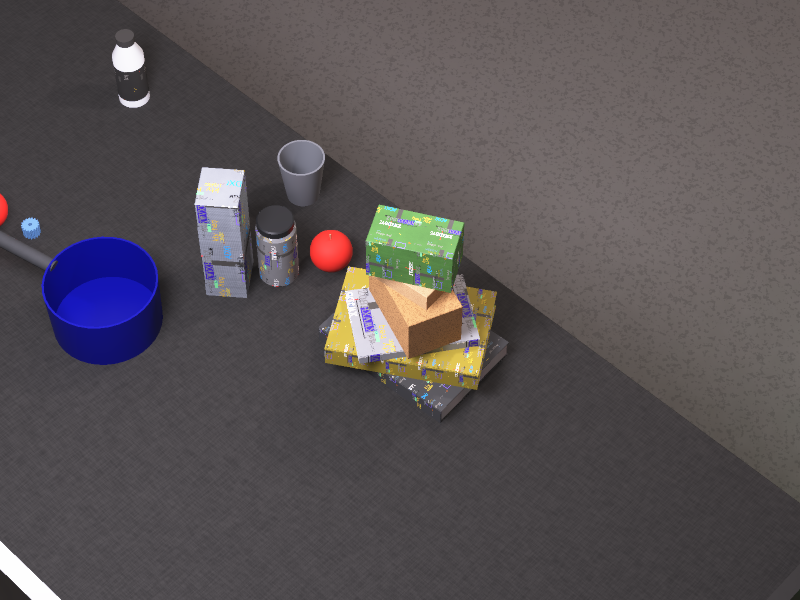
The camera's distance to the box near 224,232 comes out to 2.6 m.
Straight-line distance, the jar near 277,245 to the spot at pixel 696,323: 1.2 m.
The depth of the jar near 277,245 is 2.7 m.
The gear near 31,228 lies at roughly 2.8 m from the camera.
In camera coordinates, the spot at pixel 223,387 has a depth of 2.6 m.
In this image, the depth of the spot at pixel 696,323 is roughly 3.5 m.
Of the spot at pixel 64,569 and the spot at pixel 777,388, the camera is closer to the spot at pixel 64,569.
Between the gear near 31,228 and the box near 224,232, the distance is 0.4 m.
